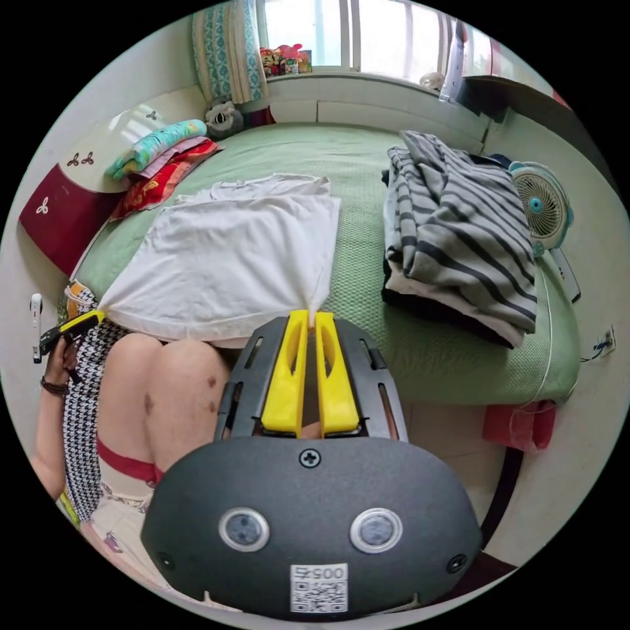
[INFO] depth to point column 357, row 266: 31.4 cm
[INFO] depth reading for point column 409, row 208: 16.1 cm
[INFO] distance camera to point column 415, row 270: 13.3 cm
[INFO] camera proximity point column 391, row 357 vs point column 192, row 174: Point column 391, row 357
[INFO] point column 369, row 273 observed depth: 30.5 cm
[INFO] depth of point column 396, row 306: 27.3 cm
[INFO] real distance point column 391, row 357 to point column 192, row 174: 107.5 cm
